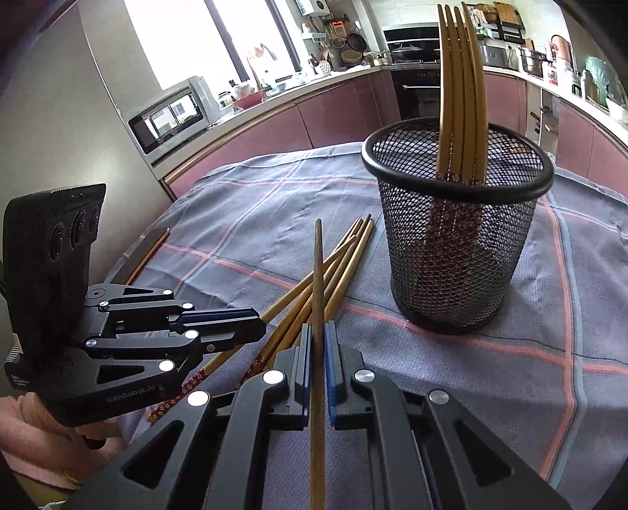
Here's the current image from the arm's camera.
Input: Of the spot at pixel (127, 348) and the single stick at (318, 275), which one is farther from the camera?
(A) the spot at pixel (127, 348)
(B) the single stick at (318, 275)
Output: (B) the single stick at (318, 275)
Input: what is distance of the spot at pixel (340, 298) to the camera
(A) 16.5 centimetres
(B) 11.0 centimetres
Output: (A) 16.5 centimetres
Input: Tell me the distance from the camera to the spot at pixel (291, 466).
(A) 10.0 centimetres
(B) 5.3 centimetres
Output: (A) 10.0 centimetres
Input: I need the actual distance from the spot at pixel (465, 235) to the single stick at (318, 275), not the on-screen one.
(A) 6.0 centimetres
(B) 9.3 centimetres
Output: (B) 9.3 centimetres
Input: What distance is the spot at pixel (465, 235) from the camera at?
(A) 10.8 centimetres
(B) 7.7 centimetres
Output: (B) 7.7 centimetres
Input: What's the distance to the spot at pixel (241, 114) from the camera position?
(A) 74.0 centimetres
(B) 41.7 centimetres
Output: (A) 74.0 centimetres
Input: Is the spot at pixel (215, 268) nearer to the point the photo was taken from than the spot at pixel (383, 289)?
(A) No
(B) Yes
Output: (A) No
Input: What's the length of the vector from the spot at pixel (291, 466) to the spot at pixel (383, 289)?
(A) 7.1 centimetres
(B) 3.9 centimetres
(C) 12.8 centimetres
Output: (C) 12.8 centimetres
